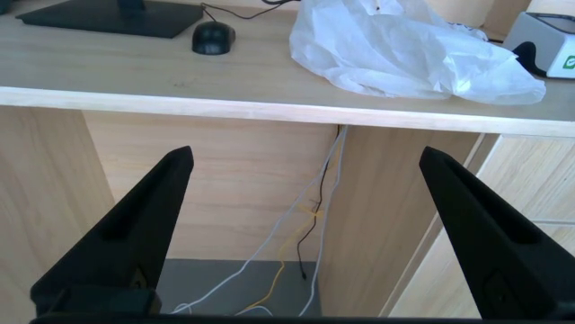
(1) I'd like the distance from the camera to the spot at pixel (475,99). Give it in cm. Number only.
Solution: 27.8
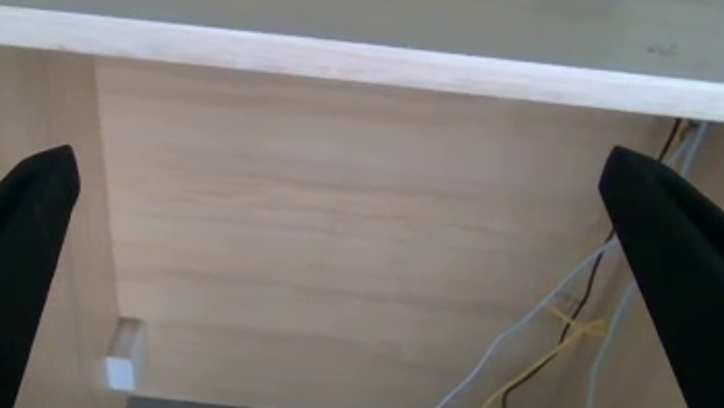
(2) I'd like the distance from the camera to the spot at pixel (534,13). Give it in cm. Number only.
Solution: 35.7
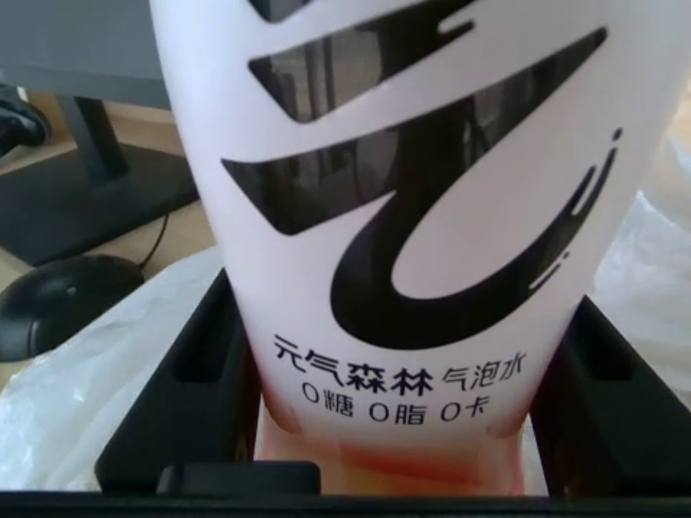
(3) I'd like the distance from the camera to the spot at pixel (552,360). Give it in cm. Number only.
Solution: 8.9
